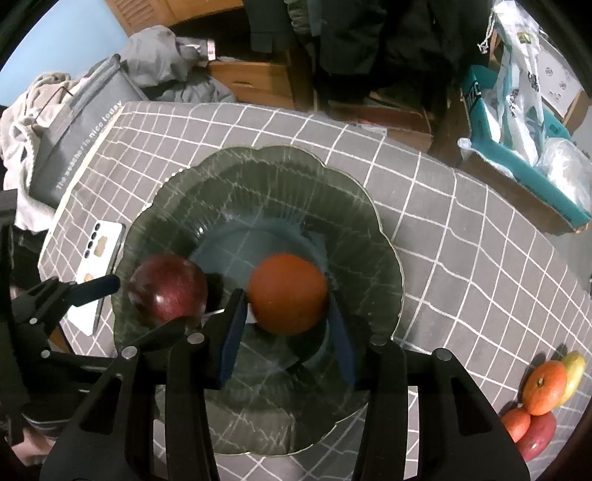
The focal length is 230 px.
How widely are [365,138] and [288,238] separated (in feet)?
0.40

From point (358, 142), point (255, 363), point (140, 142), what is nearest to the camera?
point (255, 363)

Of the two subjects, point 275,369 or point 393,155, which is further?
point 393,155

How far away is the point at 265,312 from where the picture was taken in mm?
107

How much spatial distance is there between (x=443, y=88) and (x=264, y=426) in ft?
2.17

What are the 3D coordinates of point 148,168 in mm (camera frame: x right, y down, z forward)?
(-197, -101, 271)

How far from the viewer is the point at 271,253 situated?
19.8 centimetres

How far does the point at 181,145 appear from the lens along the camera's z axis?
10.29 inches

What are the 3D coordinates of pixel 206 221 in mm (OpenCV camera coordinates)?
(-76, -17, 207)

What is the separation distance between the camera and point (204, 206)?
0.664 feet

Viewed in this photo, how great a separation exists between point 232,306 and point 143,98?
53.4cm

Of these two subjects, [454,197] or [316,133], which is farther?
[316,133]

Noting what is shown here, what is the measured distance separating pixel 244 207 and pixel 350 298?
0.12m

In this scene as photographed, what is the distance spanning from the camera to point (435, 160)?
0.17 m

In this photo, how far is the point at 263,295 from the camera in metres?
0.11

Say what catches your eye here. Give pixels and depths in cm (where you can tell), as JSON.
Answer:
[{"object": "red apple", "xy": [535, 437]}, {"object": "teal box", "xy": [518, 155]}, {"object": "orange", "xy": [289, 294], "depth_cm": 10.5}, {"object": "grey bag", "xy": [74, 141]}]

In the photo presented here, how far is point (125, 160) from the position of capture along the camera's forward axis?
28.6cm

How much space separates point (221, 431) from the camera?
147 millimetres
